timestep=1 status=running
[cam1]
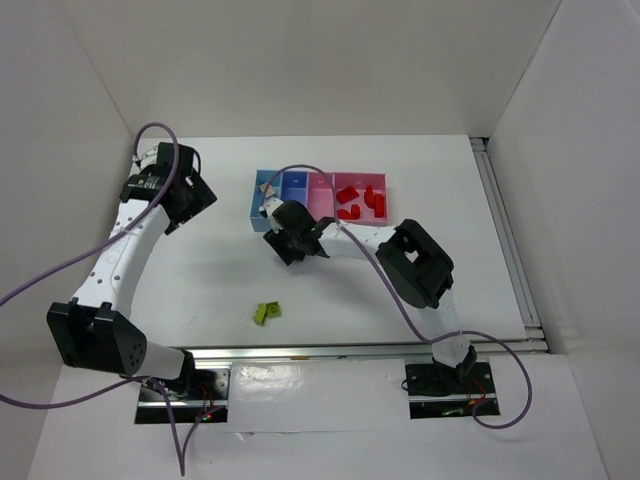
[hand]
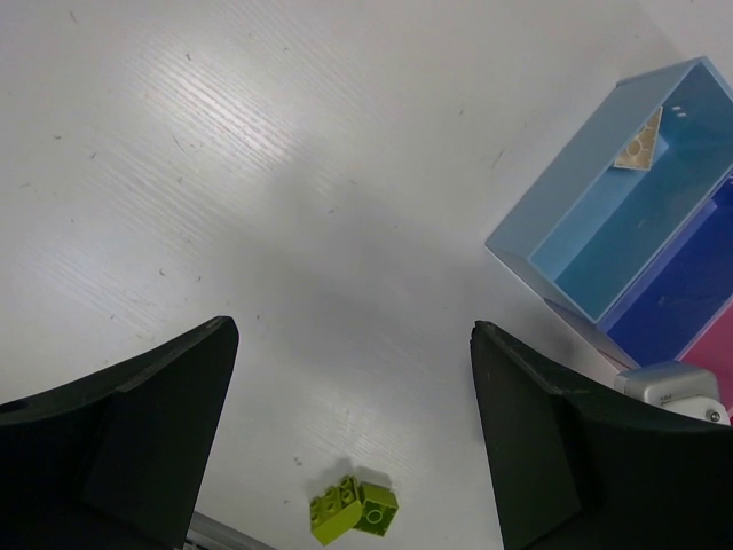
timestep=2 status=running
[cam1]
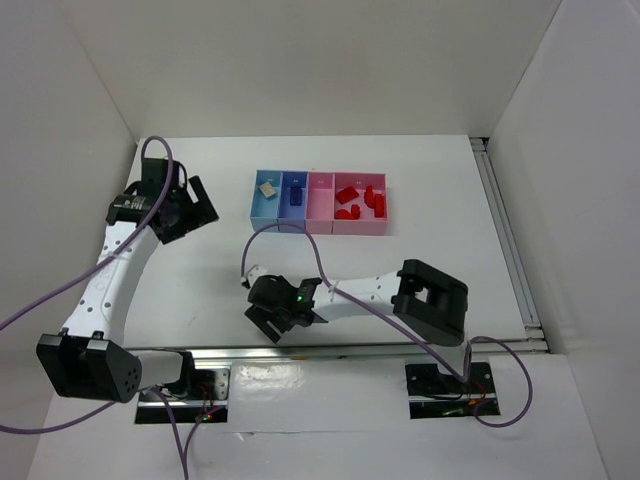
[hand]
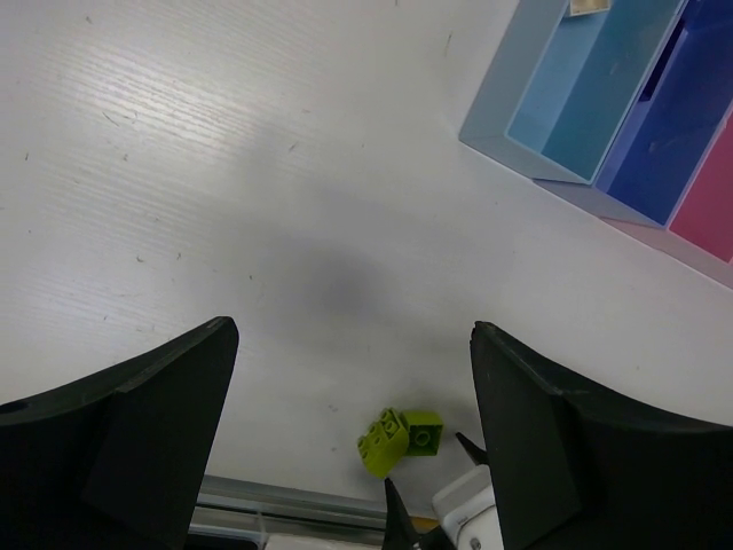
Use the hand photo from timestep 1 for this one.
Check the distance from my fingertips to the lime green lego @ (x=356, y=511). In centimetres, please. The distance separating the lime green lego @ (x=356, y=511) from the fingertips is 27.4cm.
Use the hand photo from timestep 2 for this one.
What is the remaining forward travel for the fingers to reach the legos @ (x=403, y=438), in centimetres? The forward distance from the fingertips along the gripper's axis to the legos @ (x=403, y=438) is 5.0cm.
